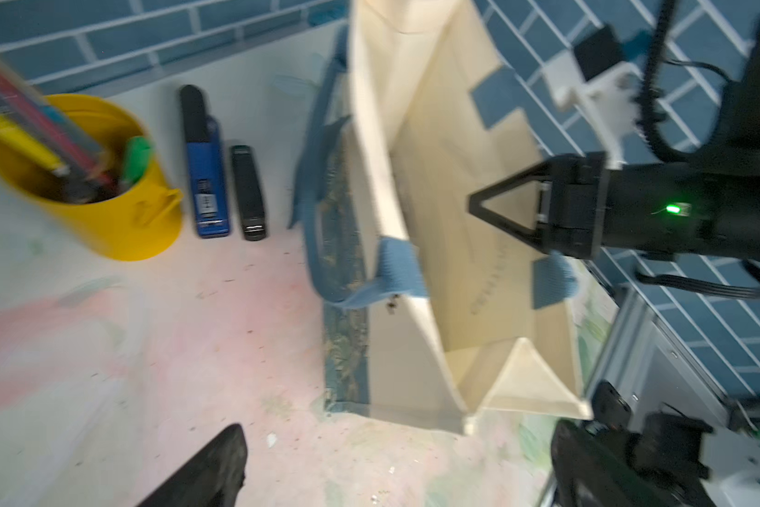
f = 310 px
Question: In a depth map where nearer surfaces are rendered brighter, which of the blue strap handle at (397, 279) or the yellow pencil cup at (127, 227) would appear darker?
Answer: the yellow pencil cup

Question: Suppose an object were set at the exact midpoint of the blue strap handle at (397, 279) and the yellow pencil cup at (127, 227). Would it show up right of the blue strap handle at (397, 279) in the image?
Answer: no

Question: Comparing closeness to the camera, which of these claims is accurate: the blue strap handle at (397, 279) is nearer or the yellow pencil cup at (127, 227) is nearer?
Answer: the blue strap handle is nearer

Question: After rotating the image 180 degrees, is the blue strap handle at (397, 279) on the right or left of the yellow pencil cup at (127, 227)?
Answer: left

